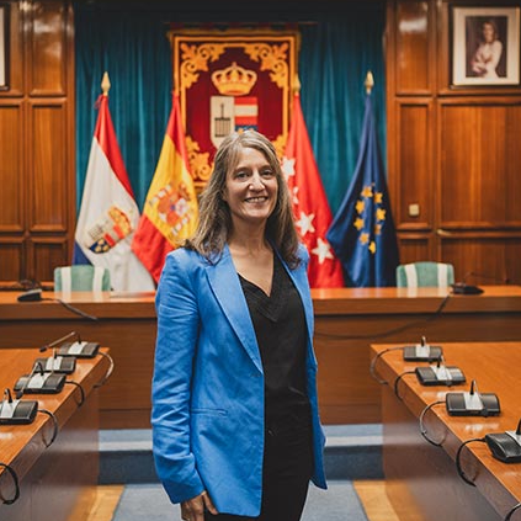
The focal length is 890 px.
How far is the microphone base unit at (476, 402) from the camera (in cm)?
260.4
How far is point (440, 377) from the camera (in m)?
3.039
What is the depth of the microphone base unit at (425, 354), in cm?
345.3
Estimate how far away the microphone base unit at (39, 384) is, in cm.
294.3
